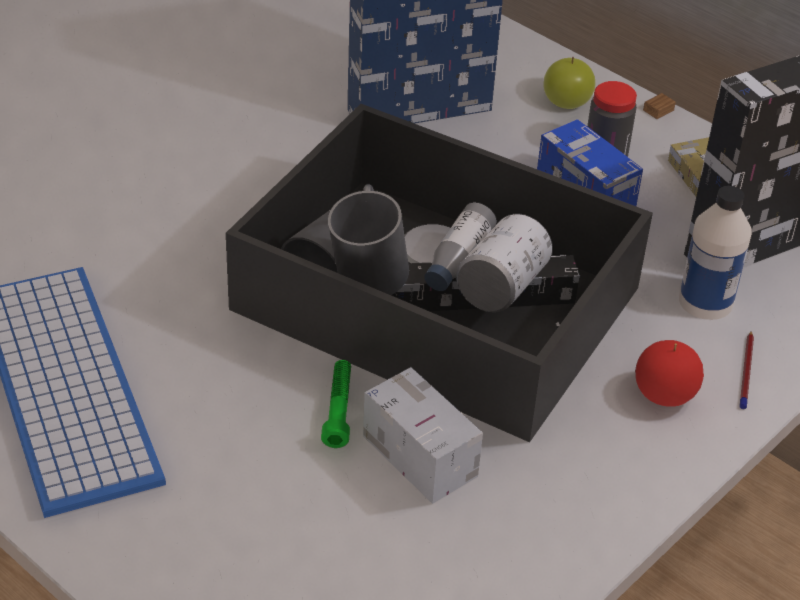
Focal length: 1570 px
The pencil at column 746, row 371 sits 1.8 m from the camera.
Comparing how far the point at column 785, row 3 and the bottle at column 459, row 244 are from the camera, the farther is the point at column 785, row 3.
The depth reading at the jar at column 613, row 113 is 2.0 m.
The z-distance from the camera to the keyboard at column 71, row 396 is 1.7 m.
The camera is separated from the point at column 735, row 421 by 1.8 m.
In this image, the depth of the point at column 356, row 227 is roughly 1.8 m.
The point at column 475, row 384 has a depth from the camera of 1.7 m.
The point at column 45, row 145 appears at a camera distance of 2.1 m.
